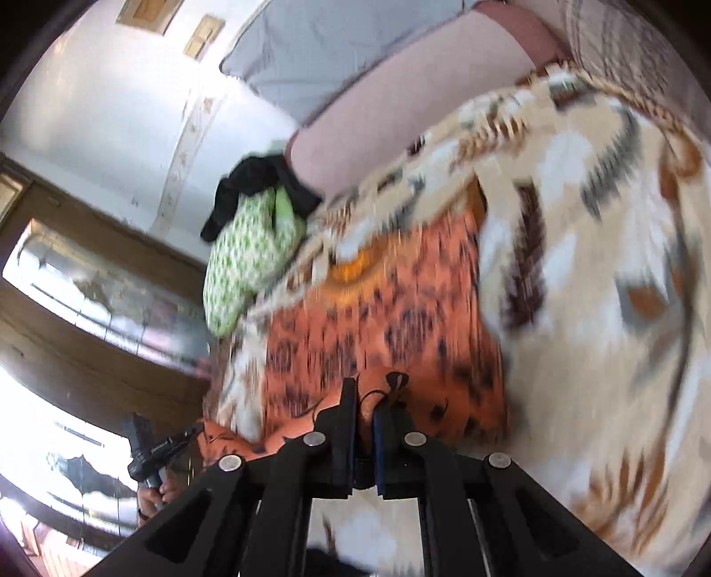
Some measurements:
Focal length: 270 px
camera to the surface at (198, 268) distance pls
1.301 metres.
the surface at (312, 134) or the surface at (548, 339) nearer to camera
The surface at (548, 339).
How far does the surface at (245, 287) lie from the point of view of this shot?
0.770 metres.
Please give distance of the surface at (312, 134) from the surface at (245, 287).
0.482 metres.
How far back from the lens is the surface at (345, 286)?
0.499 metres.
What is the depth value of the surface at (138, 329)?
0.991 metres.
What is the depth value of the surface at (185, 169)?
0.884 metres.
